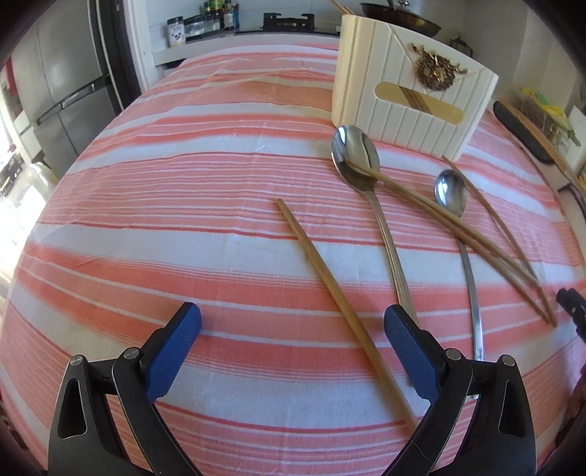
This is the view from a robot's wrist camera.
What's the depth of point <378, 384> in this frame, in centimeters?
9.4 cm

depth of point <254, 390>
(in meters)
0.092 m

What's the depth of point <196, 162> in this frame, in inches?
7.0 in

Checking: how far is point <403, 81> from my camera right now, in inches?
5.6 in

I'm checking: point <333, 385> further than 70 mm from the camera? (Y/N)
Y

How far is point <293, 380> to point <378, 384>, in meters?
0.044 m

